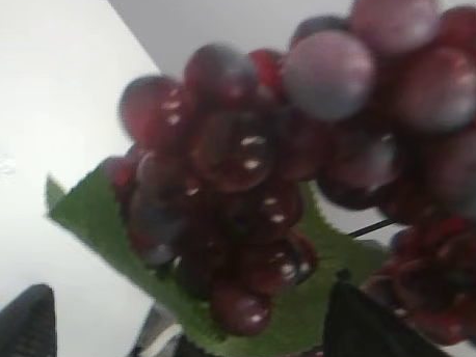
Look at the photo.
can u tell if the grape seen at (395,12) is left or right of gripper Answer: right
